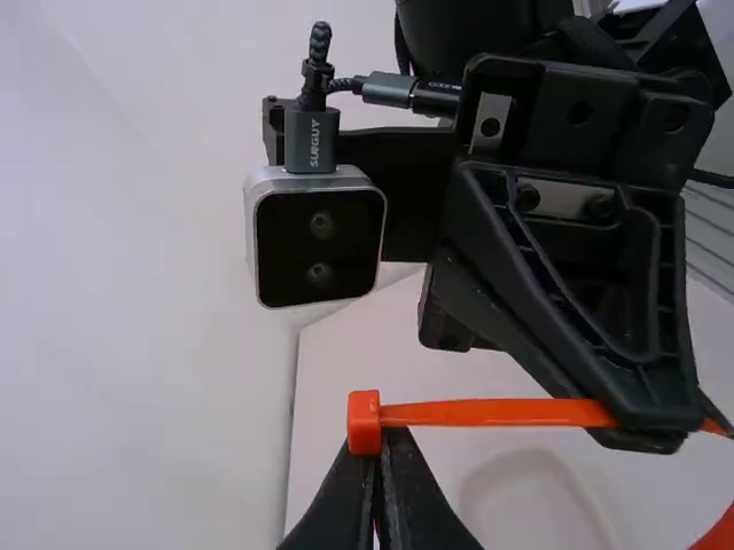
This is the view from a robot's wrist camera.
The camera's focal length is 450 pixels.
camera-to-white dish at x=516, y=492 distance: 51.3 centimeters
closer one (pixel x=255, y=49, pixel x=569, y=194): pixel x=569, y=194
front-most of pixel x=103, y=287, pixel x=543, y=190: pixel x=543, y=190
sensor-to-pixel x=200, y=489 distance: 55.2 centimeters
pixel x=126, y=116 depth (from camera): 78.9 centimeters
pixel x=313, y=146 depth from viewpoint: 13.4 centimeters
